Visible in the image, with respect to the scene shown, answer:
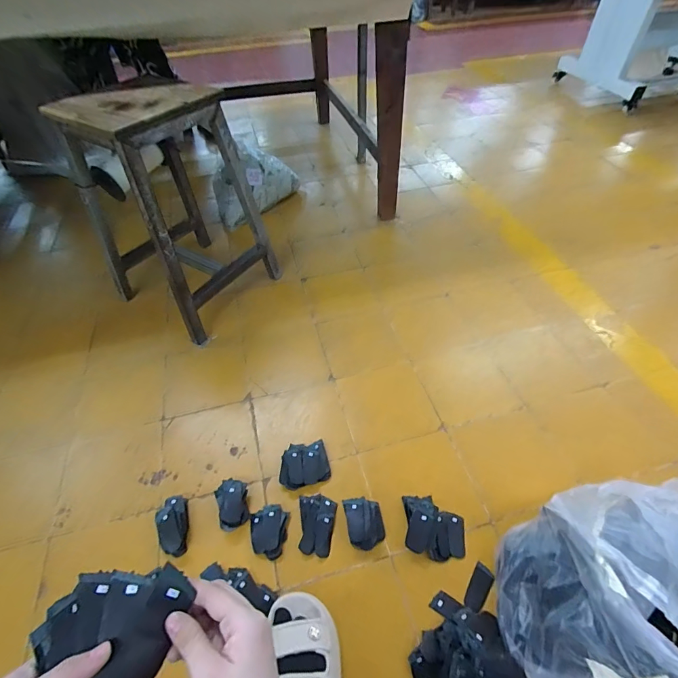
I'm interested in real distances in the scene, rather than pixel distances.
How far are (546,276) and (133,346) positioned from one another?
1186 mm

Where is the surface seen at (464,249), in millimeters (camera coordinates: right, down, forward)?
(405, -287, 1259)

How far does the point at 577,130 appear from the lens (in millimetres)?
1958

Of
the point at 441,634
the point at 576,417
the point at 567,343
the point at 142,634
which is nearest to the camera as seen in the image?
the point at 142,634

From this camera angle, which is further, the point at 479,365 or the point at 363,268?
the point at 363,268

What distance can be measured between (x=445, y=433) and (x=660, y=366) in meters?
0.554

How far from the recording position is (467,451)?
0.808 m

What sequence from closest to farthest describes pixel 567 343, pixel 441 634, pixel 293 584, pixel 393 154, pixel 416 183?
pixel 441 634, pixel 293 584, pixel 567 343, pixel 393 154, pixel 416 183

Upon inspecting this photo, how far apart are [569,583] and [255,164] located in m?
1.303

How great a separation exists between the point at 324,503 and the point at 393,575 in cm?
16.9

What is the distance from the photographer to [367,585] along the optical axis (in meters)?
0.664

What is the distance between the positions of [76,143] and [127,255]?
0.911ft

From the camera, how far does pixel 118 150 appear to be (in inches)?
27.67

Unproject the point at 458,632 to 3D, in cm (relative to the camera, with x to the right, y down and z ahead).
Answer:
(17.9, 43.9, 58.6)

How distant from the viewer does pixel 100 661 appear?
0.272 m

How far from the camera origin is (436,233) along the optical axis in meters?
1.326

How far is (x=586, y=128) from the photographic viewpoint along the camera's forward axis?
1.955 metres

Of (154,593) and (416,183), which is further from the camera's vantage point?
(416,183)

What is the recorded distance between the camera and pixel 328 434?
0.847m

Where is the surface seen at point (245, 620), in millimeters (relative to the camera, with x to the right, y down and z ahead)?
(-70, 210, 291)

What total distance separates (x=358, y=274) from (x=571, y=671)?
0.934m

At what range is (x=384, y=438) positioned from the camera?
0.840 meters

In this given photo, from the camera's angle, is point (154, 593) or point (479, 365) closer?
point (154, 593)
